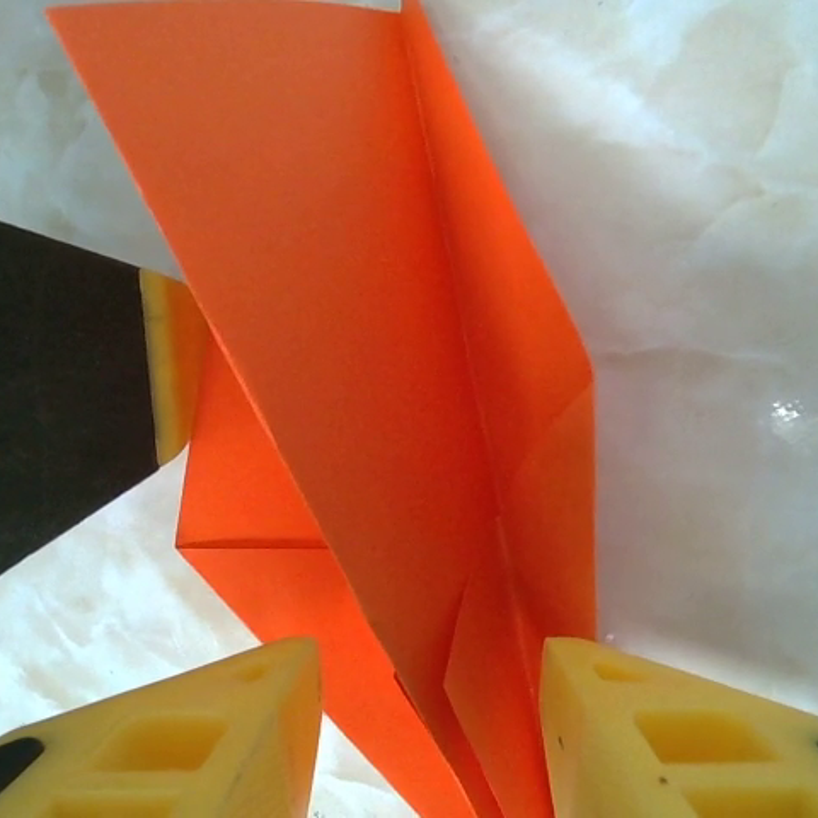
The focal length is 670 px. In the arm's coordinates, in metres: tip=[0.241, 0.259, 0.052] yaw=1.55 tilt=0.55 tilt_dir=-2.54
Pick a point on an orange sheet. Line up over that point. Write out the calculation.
Orange sheet: pixel (449, 391)
Where the gripper would land: (492, 602)
Gap right in the image ≈ -0.008 m
Gap up in the image ≈ 0.039 m
Image right, in the arm's axes = (cos(yaw), sin(yaw)) = (cos(1.55), sin(1.55)) = (0.021, 1.000)
Image up, in the arm's axes = (-sin(yaw), cos(yaw)) = (-1.000, 0.021)
Move = gap right × image right + gap up × image up = -0.008 × (0.021, 1.000) + 0.039 × (-1.000, 0.021) = (-0.039, -0.007) m
Target = tip + move = (0.241, 0.259) + (-0.039, -0.007) = (0.202, 0.252) m
Distance to move = √((-0.039)² + (-0.007)²) = 0.040 m
Lined up before the move (within 0.02 m)? 0.040 ≥ 0.02, so no
